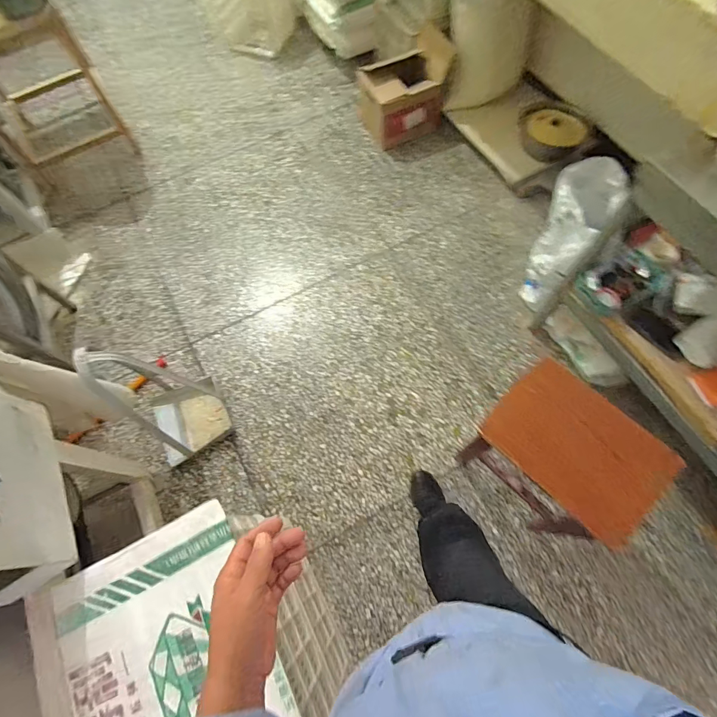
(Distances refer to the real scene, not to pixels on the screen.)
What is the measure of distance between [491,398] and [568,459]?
544 millimetres

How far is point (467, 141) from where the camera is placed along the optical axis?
181.4 cm

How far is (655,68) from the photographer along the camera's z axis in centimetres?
85.4

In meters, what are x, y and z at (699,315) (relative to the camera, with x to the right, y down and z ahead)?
(0.933, -0.116, 1.061)

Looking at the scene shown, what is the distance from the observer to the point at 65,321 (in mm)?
1619

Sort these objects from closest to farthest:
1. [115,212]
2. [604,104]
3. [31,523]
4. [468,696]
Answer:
[468,696] < [31,523] < [604,104] < [115,212]

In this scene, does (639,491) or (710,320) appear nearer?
(639,491)

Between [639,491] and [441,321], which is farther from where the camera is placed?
[441,321]

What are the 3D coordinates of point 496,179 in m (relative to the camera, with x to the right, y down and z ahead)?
(0.629, -0.810, 1.790)

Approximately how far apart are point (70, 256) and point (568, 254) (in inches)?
77.68

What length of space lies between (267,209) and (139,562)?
153.5 cm

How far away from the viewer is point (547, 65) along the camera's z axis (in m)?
1.748

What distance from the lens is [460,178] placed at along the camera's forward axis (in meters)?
1.825

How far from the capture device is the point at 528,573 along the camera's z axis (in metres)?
1.177

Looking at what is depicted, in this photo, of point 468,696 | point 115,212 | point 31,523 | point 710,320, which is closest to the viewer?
point 468,696

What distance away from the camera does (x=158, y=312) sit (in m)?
1.646

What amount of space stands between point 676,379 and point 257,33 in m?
2.596

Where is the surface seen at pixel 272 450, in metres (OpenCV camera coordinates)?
(-0.301, 0.322, 1.371)

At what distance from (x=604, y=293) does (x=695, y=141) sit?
0.382m

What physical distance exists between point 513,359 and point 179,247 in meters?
1.499

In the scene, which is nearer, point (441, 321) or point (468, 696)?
point (468, 696)

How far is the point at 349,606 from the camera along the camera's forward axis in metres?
1.172

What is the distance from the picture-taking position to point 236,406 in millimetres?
1434
